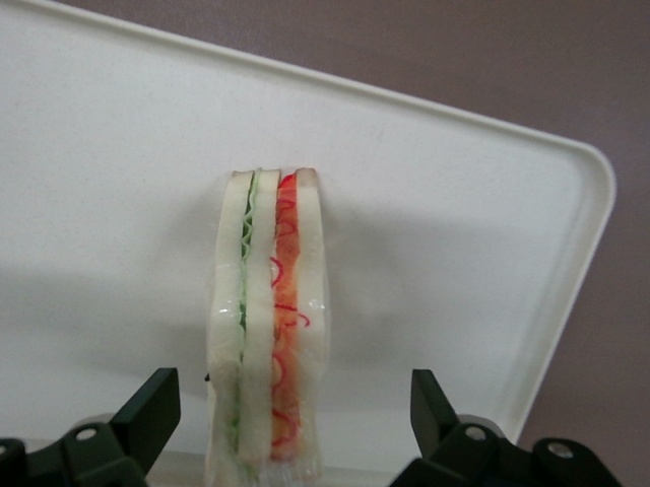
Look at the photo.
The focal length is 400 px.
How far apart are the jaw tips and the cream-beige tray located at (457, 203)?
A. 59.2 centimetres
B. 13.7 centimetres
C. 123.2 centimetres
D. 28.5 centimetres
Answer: B
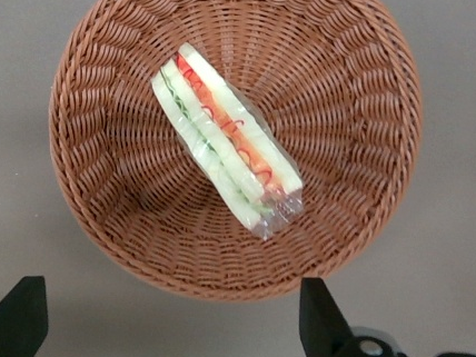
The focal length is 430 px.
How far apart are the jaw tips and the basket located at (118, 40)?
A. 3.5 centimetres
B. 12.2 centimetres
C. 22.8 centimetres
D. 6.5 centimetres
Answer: C
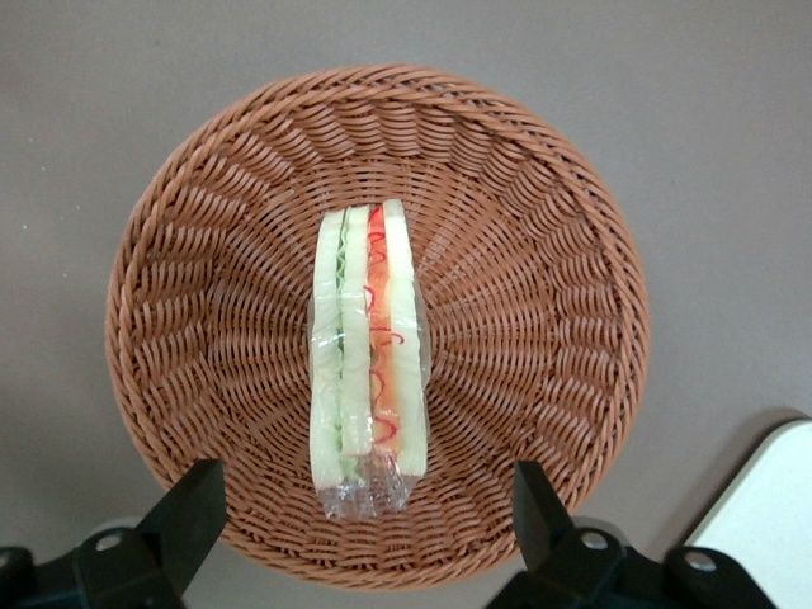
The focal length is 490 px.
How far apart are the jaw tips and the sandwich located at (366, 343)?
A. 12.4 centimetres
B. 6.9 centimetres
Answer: B
